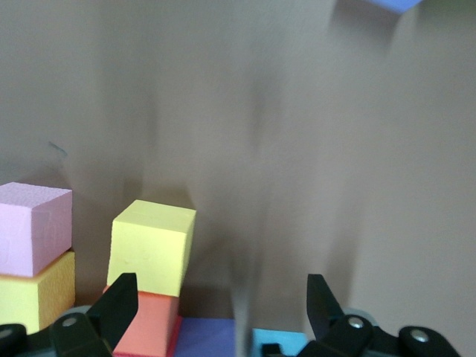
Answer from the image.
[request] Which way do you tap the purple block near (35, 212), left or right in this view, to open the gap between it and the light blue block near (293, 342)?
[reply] Left.
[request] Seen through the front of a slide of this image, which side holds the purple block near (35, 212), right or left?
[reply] Left.
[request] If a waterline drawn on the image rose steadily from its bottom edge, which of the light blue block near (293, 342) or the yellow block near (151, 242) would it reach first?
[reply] The light blue block.
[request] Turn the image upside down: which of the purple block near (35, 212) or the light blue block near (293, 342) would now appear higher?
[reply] The light blue block.
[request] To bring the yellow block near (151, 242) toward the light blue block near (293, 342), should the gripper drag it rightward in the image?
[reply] Yes.
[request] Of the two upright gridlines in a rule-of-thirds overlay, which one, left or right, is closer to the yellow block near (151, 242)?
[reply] Left.
